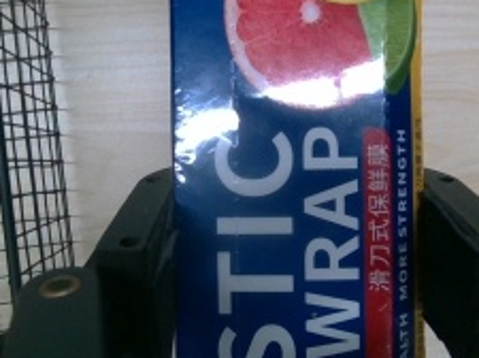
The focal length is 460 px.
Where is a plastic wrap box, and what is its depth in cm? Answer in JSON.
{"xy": [294, 194], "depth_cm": 7.2}
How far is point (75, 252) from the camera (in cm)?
22.8
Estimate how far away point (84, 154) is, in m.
0.226
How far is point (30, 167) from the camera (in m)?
0.198
